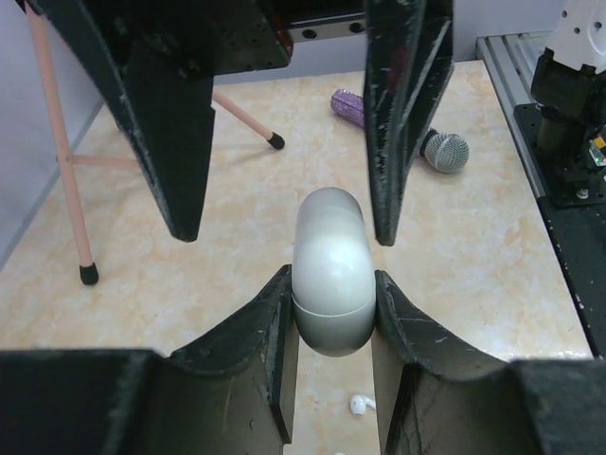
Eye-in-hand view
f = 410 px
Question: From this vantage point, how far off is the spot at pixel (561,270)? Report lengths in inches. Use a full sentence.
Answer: Looking through the camera, the spot at pixel (561,270) is about 16.9 in away.

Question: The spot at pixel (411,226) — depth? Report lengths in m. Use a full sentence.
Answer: The spot at pixel (411,226) lies at roughly 0.498 m from the camera.

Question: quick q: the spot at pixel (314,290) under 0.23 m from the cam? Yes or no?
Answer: Yes.

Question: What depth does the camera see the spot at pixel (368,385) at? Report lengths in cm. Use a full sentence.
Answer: Along the camera's viewing axis, the spot at pixel (368,385) is 39.1 cm out.

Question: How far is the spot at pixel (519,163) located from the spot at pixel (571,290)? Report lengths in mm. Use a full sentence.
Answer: In the real scene, the spot at pixel (519,163) and the spot at pixel (571,290) are separated by 193 mm, point to point.

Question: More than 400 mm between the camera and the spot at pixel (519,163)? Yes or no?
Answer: Yes.

